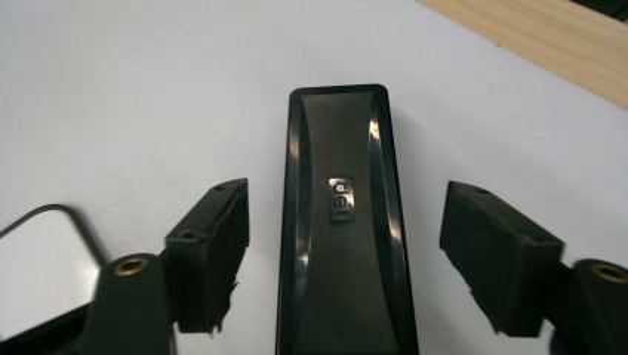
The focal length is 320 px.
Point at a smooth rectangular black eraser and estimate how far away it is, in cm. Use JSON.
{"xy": [345, 315], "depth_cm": 11.2}
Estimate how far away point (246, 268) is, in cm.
15.2
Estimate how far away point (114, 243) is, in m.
0.164
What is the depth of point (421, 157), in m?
0.170
